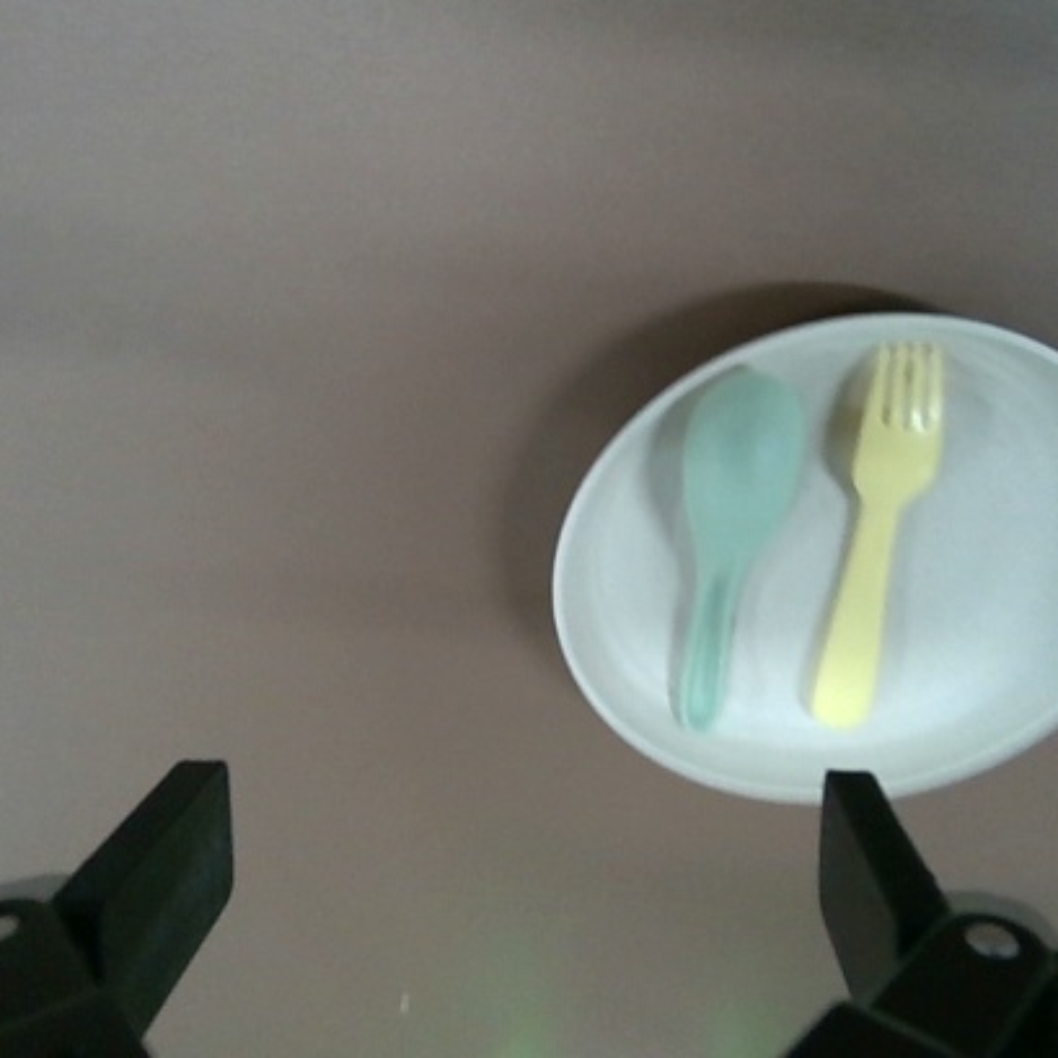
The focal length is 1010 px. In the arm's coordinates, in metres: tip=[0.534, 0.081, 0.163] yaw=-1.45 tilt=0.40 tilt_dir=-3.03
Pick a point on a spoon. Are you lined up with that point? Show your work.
Spoon: pixel (746, 430)
Going straight down, the gripper lands at: (556, 385)
Error right in the image ~ 0.058 m
Error up in the image ~ -0.007 m
Image right, in the arm's axes = (cos(yaw), sin(yaw)) = (cos(-1.45), sin(-1.45)) = (0.121, -0.993)
Image up, in the arm's axes = (-sin(yaw), cos(yaw)) = (0.993, 0.121)
Move = error right * image right + error up * image up = 0.058 * (0.121, -0.993) + (-0.007) * (0.993, 0.121) = (0.000, -0.058) m
New position = tip + move = (0.534, 0.081) + (0.000, -0.058) = (0.534, 0.023) m
Distance to move = sqrt(0.000**2 + (-0.058)**2) = 0.058 m
Lined up (within 0.02 m)? 0.058 >= 0.02, so no
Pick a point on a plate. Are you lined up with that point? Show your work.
Plate: pixel (1033, 552)
Going straight down, the gripper lands at: (556, 385)
Error right in the image ~ 0.165 m
Error up in the image ~ -0.067 m
Image right, in the arm's axes = (cos(yaw), sin(yaw)) = (cos(-1.45), sin(-1.45)) = (0.121, -0.993)
Image up, in the arm's axes = (-sin(yaw), cos(yaw)) = (0.993, 0.121)
Move = error right * image right + error up * image up = 0.165 * (0.121, -0.993) + (-0.067) * (0.993, 0.121) = (-0.047, -0.172) m
New position = tip + move = (0.534, 0.081) + (-0.047, -0.172) = (0.487, -0.091) m
Distance to move = sqrt((-0.047)**2 + (-0.172)**2) = 0.178 m
Lined up (within 0.02 m)? 0.178 >= 0.02, so no
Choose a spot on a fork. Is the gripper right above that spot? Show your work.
Fork: pixel (901, 430)
Going straight down, the gripper lands at: (556, 385)
Error right in the image ~ 0.108 m
Error up in the image ~ -0.013 m
Image right, in the arm's axes = (cos(yaw), sin(yaw)) = (cos(-1.45), sin(-1.45)) = (0.121, -0.993)
Image up, in the arm's axes = (-sin(yaw), cos(yaw)) = (0.993, 0.121)
Move = error right * image right + error up * image up = 0.108 * (0.121, -0.993) + (-0.013) * (0.993, 0.121) = (0.000, -0.109) m
New position = tip + move = (0.534, 0.081) + (0.000, -0.109) = (0.534, -0.028) m
Distance to move = sqrt(0.000**2 + (-0.109)**2) = 0.109 m
Lined up (within 0.02 m)? 0.109 >= 0.02, so no
